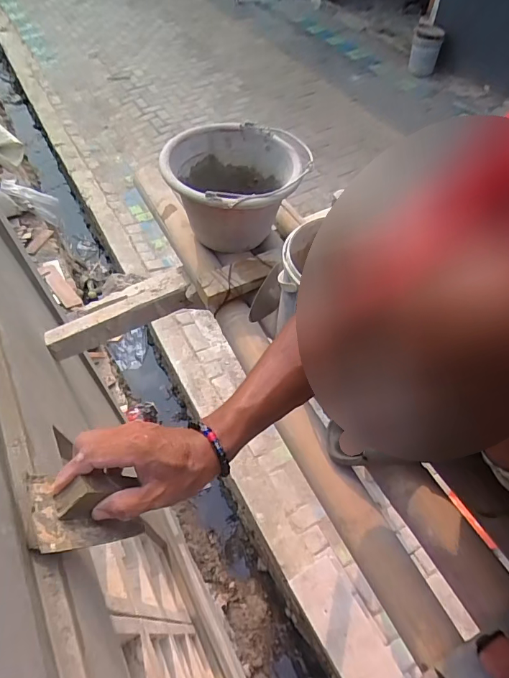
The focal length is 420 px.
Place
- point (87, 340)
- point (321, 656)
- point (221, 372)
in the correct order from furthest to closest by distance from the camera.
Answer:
point (221, 372)
point (321, 656)
point (87, 340)

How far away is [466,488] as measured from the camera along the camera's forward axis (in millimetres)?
609

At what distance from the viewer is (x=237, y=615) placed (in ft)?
6.270

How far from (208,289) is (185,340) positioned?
1.666 meters

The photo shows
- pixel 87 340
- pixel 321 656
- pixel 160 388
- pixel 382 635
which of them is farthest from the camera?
pixel 160 388

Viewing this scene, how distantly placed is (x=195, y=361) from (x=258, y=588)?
1144 millimetres

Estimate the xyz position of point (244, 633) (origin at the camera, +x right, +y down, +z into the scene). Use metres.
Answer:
(-0.046, 1.303, 1.870)

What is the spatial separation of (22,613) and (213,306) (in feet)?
1.769

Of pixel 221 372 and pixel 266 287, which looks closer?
pixel 266 287

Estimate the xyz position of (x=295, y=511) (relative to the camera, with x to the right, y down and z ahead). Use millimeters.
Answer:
(180, 761, 1872)

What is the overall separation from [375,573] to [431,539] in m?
0.084

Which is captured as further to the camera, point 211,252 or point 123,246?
point 123,246

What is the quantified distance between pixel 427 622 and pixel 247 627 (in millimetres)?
1693

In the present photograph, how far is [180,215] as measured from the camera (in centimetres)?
88.8

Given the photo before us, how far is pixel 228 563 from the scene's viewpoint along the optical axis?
200.8 cm

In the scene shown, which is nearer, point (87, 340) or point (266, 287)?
point (266, 287)

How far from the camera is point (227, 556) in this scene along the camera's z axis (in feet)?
6.609

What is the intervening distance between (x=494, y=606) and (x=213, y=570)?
68.98 inches

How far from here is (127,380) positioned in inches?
101.00

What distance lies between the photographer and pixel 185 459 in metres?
0.365

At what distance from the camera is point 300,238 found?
0.617 m

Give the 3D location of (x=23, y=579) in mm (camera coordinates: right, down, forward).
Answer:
(-161, 168, 295)

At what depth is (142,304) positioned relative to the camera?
0.839 m
